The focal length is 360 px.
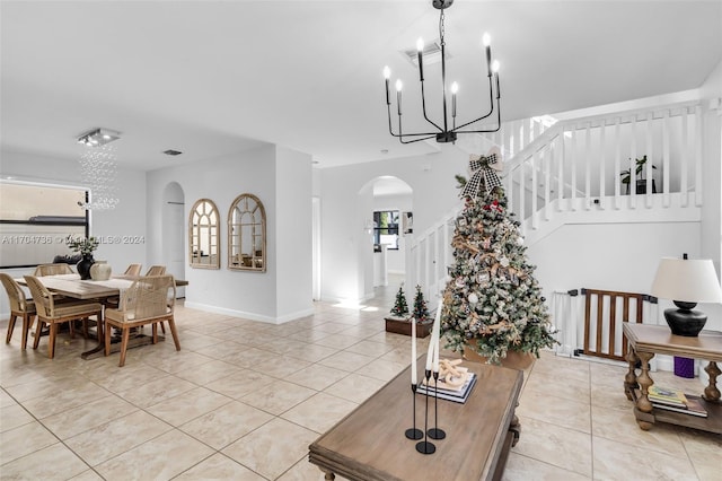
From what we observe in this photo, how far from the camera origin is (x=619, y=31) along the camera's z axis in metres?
2.44

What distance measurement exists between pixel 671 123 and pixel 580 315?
2.89 m

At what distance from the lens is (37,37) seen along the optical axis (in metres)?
2.44

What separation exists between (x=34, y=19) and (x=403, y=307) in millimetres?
4516

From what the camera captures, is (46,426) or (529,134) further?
(529,134)

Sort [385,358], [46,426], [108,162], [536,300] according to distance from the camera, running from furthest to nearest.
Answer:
1. [108,162]
2. [385,358]
3. [536,300]
4. [46,426]

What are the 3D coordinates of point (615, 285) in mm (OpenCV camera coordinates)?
(2624, 460, 3740)

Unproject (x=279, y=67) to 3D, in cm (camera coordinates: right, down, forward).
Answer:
(-66, -139, 291)

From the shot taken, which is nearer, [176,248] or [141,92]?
[141,92]

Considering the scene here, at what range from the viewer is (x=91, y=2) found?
2094mm

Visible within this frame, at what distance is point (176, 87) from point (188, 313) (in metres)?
4.06

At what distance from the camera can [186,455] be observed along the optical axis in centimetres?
222

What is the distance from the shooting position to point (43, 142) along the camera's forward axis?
5148 millimetres

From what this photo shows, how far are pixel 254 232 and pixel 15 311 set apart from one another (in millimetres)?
2962

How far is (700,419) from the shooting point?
7.84ft

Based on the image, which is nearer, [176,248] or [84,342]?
[84,342]

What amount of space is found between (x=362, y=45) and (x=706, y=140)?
3.23 meters

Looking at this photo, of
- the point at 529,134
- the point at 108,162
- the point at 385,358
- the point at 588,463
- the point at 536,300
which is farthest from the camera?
the point at 108,162

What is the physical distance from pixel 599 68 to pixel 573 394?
270 centimetres

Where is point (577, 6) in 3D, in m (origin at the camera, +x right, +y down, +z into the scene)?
(1.29, -1.40, 2.17)

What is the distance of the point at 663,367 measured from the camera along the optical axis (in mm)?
3568

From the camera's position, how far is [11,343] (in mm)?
4457

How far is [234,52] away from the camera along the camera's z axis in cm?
267
